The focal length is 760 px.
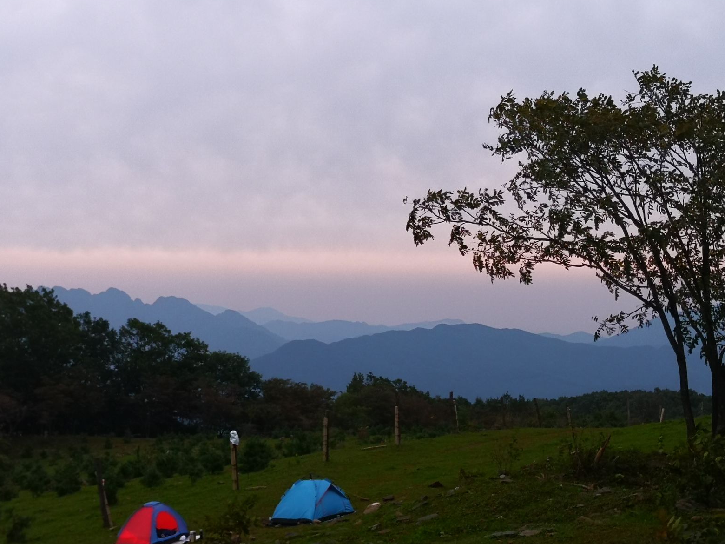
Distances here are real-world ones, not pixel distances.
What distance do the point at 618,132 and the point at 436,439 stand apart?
70.4 feet

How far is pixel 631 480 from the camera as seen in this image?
16.8m

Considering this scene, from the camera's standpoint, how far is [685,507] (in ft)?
43.1

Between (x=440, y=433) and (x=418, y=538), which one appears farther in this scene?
(x=440, y=433)

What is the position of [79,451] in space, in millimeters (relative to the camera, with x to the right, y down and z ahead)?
(-16741, 10638, 44309)

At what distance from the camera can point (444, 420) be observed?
160 feet

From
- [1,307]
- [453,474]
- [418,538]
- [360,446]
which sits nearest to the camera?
[418,538]

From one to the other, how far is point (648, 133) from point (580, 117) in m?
1.35

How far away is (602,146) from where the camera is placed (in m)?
15.9

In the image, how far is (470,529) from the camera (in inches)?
581

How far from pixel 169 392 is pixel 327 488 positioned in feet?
137

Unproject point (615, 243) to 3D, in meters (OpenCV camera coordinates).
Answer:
(5.16, -0.58, 15.77)

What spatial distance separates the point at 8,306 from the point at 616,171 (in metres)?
53.2

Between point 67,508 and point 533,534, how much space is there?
17.3 m

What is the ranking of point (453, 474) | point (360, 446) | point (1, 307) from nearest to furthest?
point (453, 474)
point (360, 446)
point (1, 307)

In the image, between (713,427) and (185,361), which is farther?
(185,361)

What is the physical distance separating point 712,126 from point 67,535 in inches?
733

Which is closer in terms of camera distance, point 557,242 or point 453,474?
point 557,242

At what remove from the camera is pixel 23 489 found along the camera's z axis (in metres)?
31.1

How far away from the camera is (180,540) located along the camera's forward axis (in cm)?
1780

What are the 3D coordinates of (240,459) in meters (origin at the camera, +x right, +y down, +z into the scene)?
(-4.79, 7.37, 29.60)

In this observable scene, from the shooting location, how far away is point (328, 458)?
2823 cm

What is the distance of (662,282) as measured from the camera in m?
15.7
